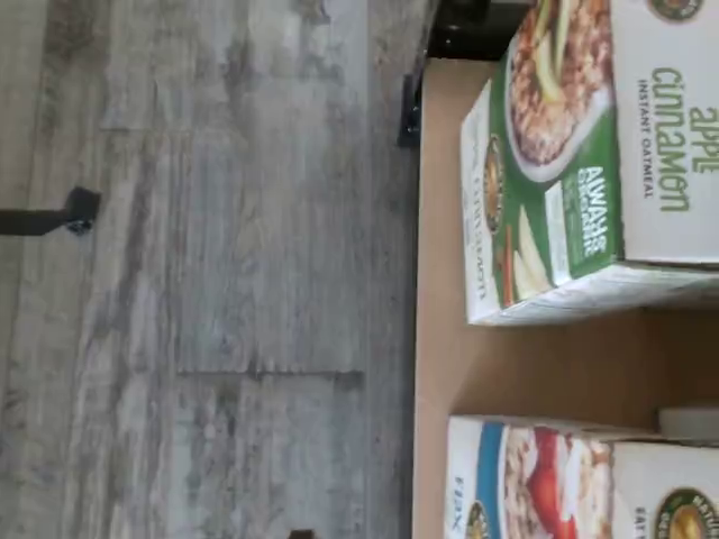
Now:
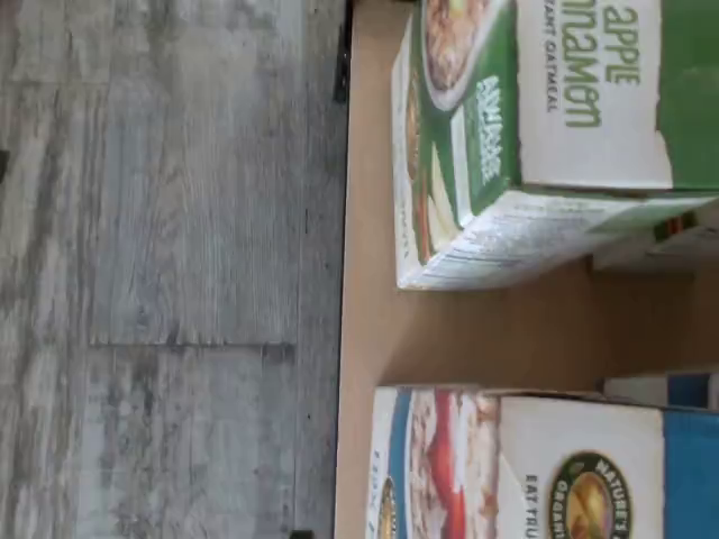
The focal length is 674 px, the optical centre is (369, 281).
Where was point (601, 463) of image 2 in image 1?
[697, 497]
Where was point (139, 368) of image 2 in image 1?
[223, 395]
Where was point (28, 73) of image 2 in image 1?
[117, 121]
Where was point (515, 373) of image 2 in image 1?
[577, 403]
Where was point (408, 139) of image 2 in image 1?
[487, 195]
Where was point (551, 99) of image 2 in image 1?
[647, 187]
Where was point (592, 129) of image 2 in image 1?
[683, 213]
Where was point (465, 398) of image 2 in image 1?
[576, 441]
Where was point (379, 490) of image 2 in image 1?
[464, 512]
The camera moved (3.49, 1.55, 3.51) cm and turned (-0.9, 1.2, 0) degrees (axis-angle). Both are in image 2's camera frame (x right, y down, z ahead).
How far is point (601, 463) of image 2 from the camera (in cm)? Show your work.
In image 1: (697, 497)
Lens distortion: small
Corrected for the turn = (697, 497) rotated by (0.9, -1.2, 0) degrees = (678, 483)
Shift in x = 678 − 601 = 77 px
Pixels from centre = 678 − 369 = 309 px
Depth = (focal length × move right − pixels from centre × move ahead) ÷ shift = (674 × 3.49 − 309 × 3.51) ÷ 77 = (2352.26 − 1084.59) ÷ 77 = 1267.67 ÷ 77 = 16.5 cm
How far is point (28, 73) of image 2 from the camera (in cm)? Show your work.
In image 1: (117, 121)
Lens distortion: small
Corrected for the turn = (117, 121) rotated by (0.9, -1.2, 0) degrees = (100, 108)
Shift in x = 100 − 28 = 72 px
Pixels from centre = 100 − 369 = -269 px
Depth = (focal length × move right − pixels from centre × move ahead) ÷ shift = (674 × 3.49 − (-269) × 3.51) ÷ 72 = (2352.26 − (-944.19)) ÷ 72 = 3296.45 ÷ 72 = 45.8 cm
